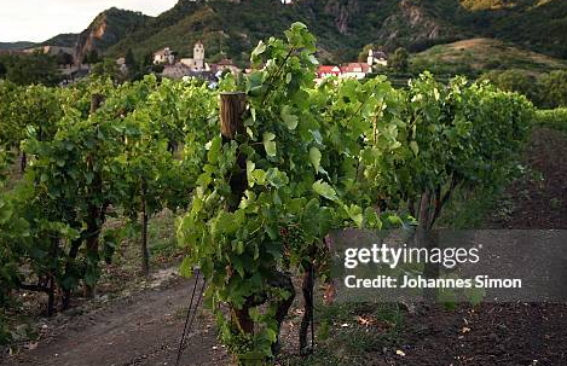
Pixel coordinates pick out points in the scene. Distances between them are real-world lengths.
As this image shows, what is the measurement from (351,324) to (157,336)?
6.85ft

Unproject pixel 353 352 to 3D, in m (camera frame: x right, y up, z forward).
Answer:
(0.67, -1.62, 5.03)

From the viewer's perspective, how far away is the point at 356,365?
4763 millimetres

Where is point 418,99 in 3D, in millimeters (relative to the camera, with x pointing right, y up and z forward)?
(1592, 983, 6252)

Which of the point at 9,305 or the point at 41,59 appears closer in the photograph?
the point at 9,305

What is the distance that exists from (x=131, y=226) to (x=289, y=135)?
3885mm

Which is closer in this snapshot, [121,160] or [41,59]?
[121,160]

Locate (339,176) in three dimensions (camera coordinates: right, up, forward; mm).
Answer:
(474, 52, 4506)

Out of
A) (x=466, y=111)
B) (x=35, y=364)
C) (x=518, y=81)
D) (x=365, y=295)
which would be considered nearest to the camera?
(x=35, y=364)

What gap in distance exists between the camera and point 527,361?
5.02 metres

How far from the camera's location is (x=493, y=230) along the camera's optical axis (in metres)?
9.73

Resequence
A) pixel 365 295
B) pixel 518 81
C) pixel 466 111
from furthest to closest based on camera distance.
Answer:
1. pixel 518 81
2. pixel 466 111
3. pixel 365 295

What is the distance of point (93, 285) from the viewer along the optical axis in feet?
21.2

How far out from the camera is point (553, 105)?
213 feet

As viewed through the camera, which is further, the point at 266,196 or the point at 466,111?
the point at 466,111

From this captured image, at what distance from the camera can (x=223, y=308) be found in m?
6.42

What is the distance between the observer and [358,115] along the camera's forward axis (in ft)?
14.3

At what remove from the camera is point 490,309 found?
627 centimetres

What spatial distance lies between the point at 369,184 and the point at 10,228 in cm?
383

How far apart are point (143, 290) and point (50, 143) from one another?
239 cm

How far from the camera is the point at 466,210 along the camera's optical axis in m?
10.7

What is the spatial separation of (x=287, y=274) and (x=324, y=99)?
54.0 inches

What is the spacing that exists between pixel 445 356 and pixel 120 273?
4.84m
